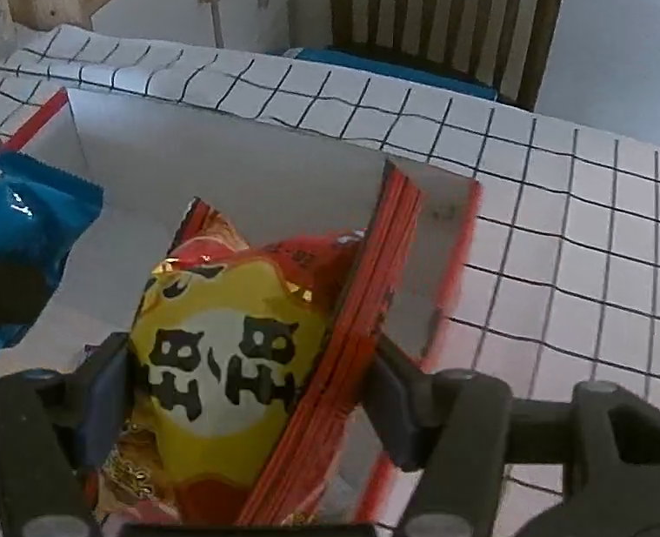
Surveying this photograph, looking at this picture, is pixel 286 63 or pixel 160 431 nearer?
pixel 160 431

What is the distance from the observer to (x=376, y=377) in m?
0.12

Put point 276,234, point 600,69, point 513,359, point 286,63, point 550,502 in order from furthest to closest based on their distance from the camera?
point 600,69
point 286,63
point 276,234
point 513,359
point 550,502

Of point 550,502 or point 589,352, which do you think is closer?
point 550,502

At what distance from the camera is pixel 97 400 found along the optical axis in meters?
0.10

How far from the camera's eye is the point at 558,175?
48.2 centimetres

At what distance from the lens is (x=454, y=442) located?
0.08 metres

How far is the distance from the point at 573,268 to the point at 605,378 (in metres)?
0.09

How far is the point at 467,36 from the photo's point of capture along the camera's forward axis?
1.07 metres

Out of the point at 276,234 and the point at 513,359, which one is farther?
the point at 276,234

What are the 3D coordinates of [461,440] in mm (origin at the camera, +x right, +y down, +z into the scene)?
(17, 22, 80)

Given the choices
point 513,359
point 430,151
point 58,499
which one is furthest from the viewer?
point 430,151

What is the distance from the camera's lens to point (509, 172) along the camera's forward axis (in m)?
0.48

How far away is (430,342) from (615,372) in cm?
16.9

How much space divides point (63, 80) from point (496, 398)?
583 millimetres

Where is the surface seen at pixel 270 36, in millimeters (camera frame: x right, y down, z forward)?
(-103, -421, 1121)

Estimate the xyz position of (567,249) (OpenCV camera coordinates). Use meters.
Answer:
(0.168, -0.010, 0.435)

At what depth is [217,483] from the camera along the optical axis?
0.377ft

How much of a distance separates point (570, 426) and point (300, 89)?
1.643 feet

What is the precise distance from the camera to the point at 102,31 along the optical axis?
0.65m

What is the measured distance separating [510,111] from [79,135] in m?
0.35

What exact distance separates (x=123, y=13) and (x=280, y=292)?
2.199ft

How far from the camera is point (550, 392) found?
36.5cm
